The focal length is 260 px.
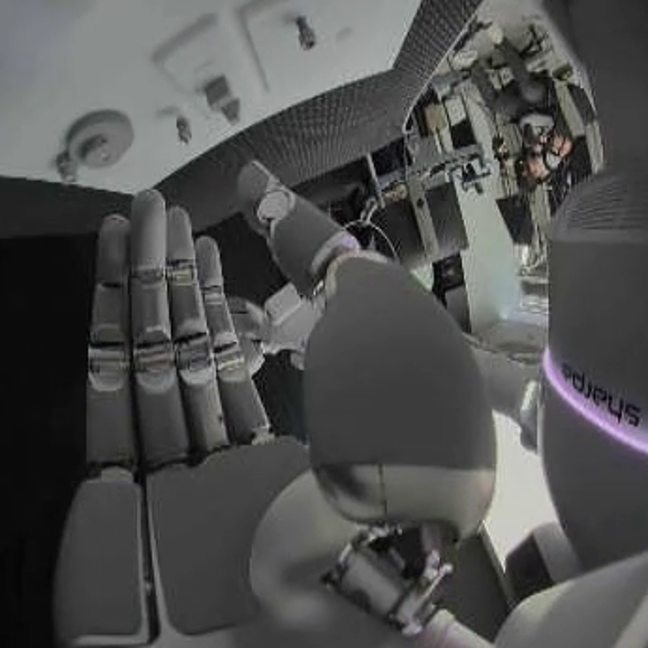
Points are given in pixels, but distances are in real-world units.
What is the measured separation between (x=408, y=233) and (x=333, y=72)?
1.09 metres

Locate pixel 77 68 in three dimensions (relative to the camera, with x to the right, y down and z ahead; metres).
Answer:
(-0.145, -0.125, 0.070)

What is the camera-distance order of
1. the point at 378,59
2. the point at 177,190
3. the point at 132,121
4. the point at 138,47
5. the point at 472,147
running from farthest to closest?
the point at 472,147 → the point at 177,190 → the point at 378,59 → the point at 132,121 → the point at 138,47

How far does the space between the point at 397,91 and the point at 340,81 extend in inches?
5.63

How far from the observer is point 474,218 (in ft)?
9.36

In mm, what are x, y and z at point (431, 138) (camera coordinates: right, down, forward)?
(619, -783, 1180)

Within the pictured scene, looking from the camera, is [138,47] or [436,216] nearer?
[138,47]

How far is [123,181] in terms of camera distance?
8.78 inches

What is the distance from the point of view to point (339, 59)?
0.676 feet

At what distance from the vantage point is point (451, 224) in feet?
4.10

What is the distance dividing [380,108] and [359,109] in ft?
0.17

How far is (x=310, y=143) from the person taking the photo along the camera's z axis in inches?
16.99

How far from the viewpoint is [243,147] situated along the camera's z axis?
32.1 cm

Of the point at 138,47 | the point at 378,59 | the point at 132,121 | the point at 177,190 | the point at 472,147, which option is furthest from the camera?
the point at 472,147

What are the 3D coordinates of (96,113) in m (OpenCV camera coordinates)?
(-0.171, -0.130, 0.112)

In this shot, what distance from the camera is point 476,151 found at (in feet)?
3.52

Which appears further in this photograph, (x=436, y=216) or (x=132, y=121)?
(x=436, y=216)

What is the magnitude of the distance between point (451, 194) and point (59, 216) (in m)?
1.56

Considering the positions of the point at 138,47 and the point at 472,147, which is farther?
the point at 472,147

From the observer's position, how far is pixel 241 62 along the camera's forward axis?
0.16m

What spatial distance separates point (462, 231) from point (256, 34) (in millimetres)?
1405

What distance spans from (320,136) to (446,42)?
25.2 centimetres

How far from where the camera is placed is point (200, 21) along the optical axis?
0.10 metres
